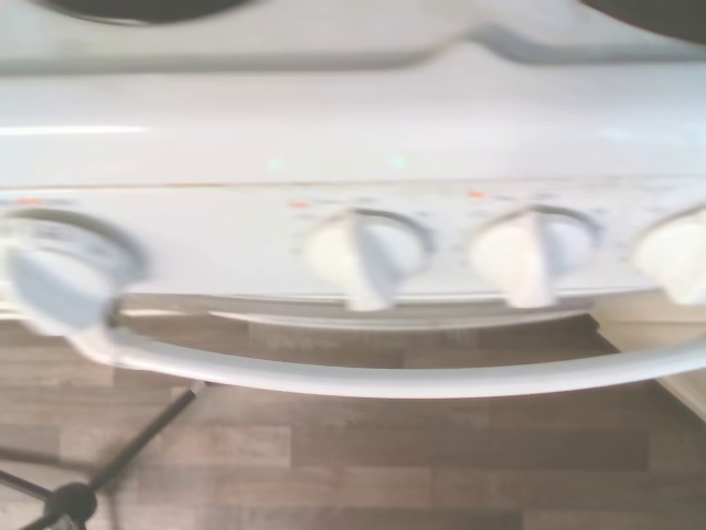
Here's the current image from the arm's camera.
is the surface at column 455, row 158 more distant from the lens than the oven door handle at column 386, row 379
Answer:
no
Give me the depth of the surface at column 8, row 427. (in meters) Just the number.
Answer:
1.169
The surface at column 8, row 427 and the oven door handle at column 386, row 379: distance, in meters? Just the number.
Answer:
1.045
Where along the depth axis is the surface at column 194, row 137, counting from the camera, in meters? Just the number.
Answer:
0.234
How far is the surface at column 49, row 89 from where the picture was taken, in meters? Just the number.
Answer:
0.232
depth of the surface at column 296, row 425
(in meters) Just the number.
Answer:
1.150
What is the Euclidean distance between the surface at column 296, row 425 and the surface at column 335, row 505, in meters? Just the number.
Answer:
0.152
